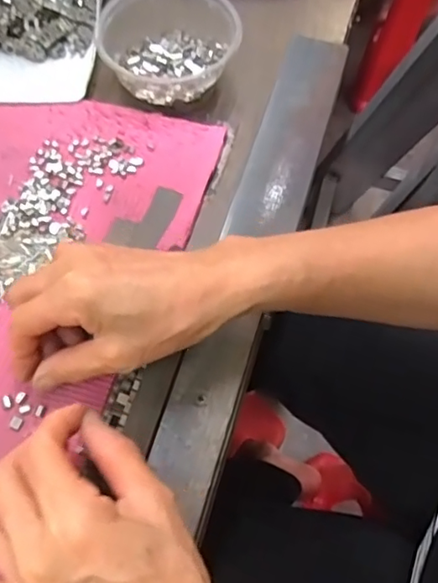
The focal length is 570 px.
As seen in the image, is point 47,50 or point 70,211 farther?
point 47,50

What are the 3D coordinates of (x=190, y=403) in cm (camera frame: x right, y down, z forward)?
(-1.7, 6.9, 35.1)

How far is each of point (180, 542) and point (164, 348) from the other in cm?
9.4

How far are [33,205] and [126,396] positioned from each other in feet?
0.513

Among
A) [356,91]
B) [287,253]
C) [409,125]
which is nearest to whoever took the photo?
[287,253]

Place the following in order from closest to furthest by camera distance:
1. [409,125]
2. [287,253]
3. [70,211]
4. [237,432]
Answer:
[287,253] < [70,211] < [409,125] < [237,432]

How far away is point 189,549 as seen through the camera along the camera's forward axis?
25.5 cm

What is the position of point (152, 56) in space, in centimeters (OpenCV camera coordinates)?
(-5.4, -19.1, 45.9)

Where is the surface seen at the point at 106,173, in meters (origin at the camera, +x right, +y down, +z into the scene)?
(-0.081, -0.085, 0.409)

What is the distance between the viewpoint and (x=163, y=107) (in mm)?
435

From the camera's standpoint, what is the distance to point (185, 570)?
24.5cm

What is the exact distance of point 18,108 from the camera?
44.0 centimetres

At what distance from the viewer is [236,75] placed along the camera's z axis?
0.465m

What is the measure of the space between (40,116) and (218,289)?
23.8cm

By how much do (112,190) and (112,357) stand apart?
0.151 meters

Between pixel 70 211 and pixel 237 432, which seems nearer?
pixel 70 211

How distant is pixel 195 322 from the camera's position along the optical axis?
0.295 m

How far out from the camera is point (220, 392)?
35.4cm

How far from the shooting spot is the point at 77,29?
46.4 cm

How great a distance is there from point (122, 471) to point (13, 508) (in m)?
0.050

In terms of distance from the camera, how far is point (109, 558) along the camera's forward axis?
23.2cm

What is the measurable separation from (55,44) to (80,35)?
0.021 meters

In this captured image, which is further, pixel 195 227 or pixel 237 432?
pixel 237 432
